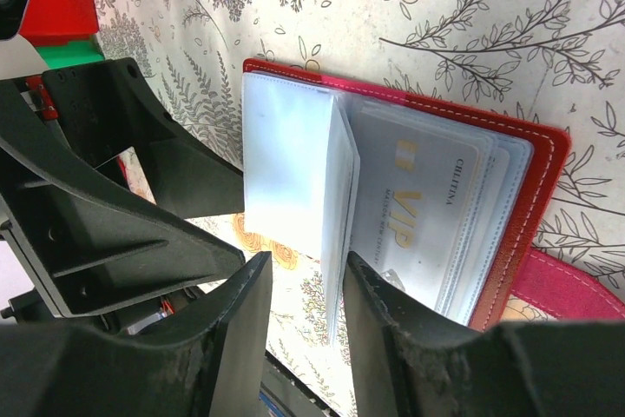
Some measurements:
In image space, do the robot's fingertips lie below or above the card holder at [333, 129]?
Below

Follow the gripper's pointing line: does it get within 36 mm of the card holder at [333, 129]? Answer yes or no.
Yes

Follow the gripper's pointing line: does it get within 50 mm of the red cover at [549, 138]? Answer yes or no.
No

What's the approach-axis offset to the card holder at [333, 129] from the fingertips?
~52 mm

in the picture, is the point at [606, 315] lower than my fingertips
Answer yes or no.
Yes

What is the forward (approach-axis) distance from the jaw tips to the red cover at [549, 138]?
~9 mm

